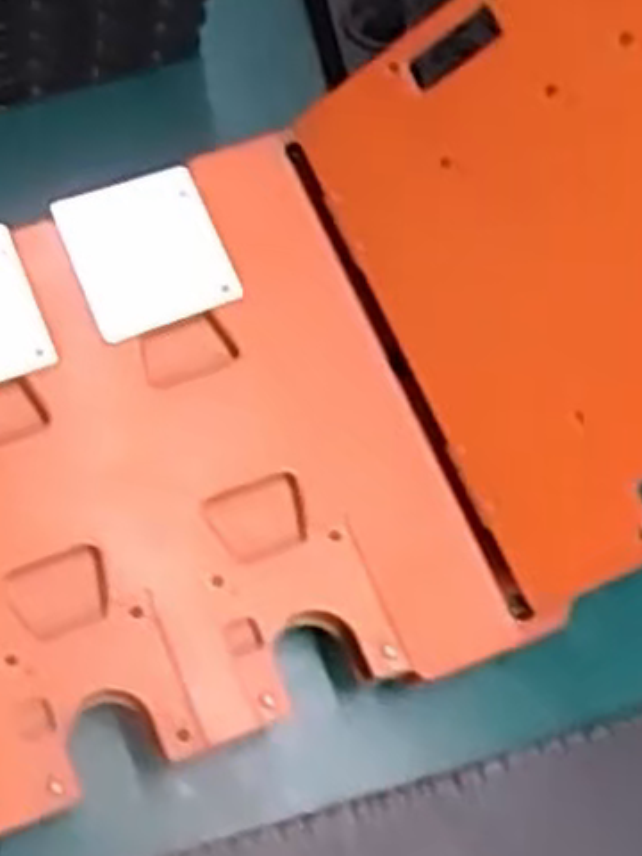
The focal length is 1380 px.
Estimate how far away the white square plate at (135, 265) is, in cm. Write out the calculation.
Edges: (117, 183), (174, 325)
True size ≈ 4.7 cm
Size in pixels = √((174 − 117)² + (325 − 183)²) = 153 px
Depth = focal length × true size / size in pixels = 1380 × 4.7 / 153 = 42.4 cm
